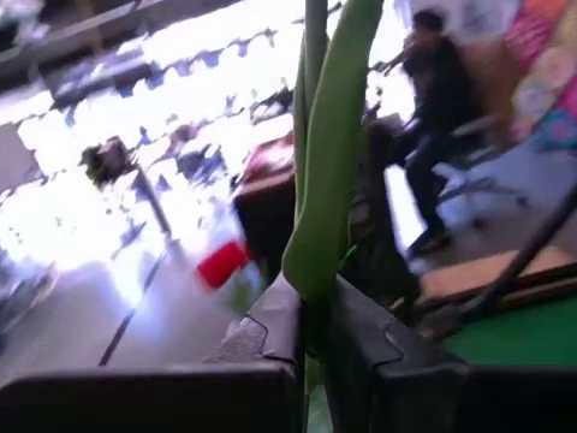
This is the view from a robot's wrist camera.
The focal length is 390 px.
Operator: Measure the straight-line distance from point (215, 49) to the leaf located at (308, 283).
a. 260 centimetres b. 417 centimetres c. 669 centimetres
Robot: b
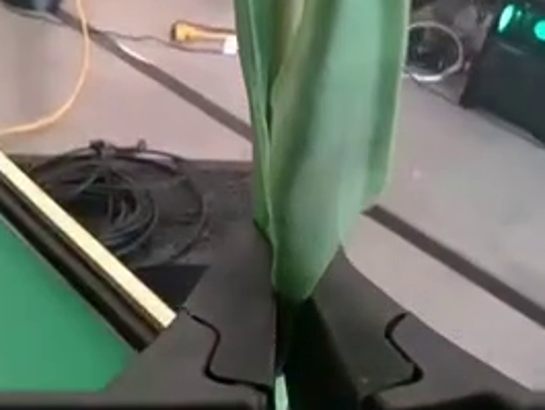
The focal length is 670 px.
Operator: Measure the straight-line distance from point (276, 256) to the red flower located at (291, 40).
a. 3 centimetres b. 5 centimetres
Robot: a
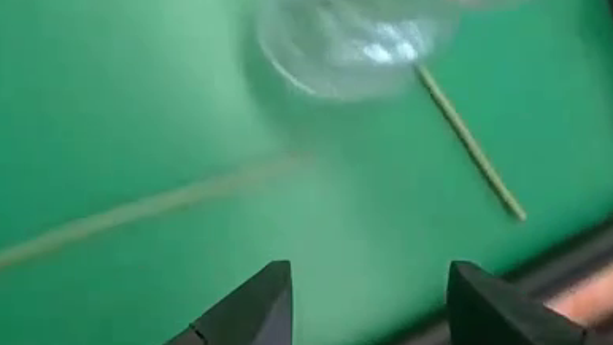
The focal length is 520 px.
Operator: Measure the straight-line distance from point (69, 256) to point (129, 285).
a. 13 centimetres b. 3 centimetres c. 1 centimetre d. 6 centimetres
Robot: b
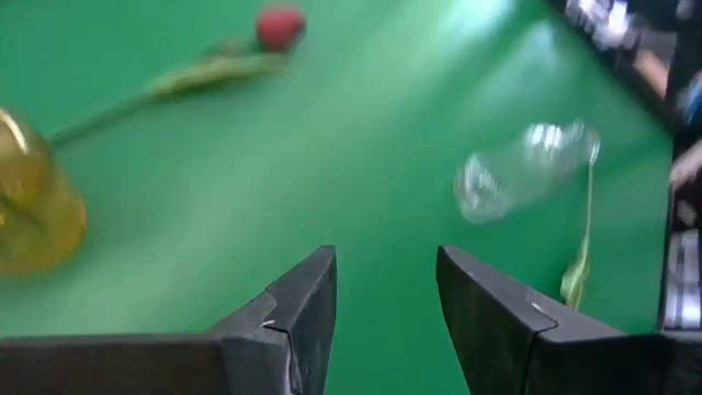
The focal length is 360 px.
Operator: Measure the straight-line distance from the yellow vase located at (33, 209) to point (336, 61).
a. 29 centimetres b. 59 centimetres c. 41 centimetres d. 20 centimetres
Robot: a
